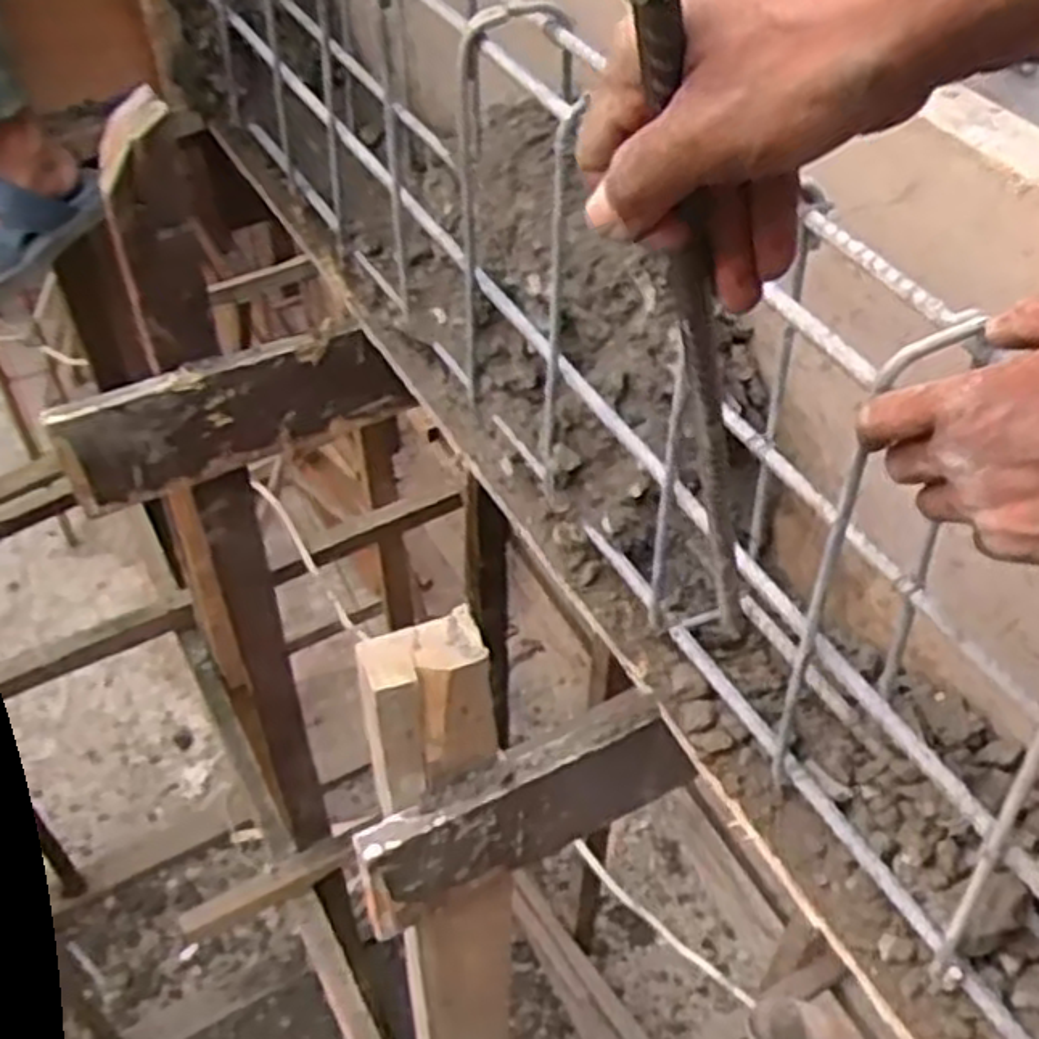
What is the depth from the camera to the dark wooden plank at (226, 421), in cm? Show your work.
Edges: (63, 469), (388, 364)
Actual span across the view ~ 36.2 cm
Span in pixels = sqrt((388 - 63)**2 + (469 - 364)**2) = 342 px
Focal length ~ 1070 px
Distance from the camera = focal length * actual span / span in pixels = 1070 * 36.2 / 342 = 113.3 cm
